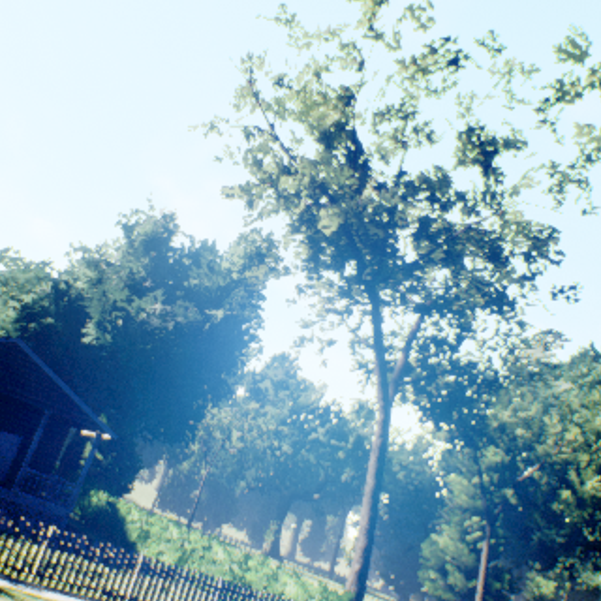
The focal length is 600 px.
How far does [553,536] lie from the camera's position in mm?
70762

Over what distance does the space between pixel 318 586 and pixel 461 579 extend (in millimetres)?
56493

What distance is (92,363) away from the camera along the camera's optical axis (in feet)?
140

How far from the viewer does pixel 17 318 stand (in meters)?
40.6

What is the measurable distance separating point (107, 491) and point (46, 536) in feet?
76.9

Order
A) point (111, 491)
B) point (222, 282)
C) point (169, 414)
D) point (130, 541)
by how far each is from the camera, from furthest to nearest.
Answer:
1. point (222, 282)
2. point (169, 414)
3. point (111, 491)
4. point (130, 541)

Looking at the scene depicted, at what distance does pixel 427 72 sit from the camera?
20.9 meters

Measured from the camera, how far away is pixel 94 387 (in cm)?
4137

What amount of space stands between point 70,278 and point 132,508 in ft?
64.9

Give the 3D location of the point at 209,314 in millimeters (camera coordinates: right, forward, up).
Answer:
(-6688, 41763, -984)

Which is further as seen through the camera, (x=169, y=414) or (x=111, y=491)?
(x=169, y=414)

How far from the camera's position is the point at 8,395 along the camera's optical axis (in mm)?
23565

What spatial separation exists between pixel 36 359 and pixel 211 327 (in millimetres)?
17423

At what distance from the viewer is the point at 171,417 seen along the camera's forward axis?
1608 inches

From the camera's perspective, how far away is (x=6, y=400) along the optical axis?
1066 inches

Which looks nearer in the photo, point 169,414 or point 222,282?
point 169,414

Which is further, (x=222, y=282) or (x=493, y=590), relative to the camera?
(x=493, y=590)

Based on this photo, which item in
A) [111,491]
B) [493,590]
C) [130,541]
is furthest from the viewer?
[493,590]

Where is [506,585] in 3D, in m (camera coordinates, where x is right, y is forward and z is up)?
(21.19, 67.94, -30.28)

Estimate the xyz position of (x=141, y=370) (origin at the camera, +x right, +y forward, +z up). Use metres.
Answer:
(-12.31, 44.49, -5.34)

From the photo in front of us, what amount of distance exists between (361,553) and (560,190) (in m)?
14.2

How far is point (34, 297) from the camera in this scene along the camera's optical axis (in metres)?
40.2

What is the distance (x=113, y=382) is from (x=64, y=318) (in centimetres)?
587
